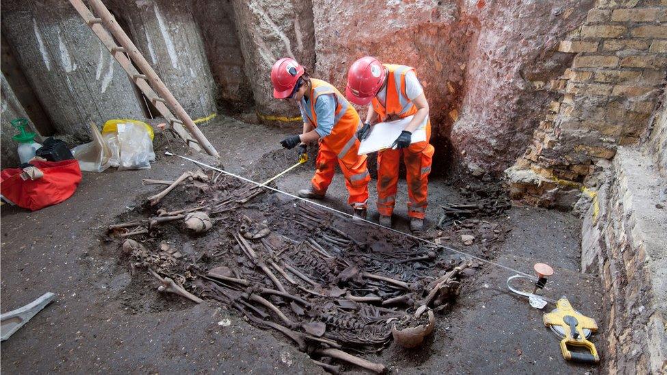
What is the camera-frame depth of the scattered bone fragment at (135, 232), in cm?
365.0
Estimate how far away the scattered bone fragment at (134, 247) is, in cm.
337.7
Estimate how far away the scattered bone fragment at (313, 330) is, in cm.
278.3
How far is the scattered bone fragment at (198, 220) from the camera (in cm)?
387.2
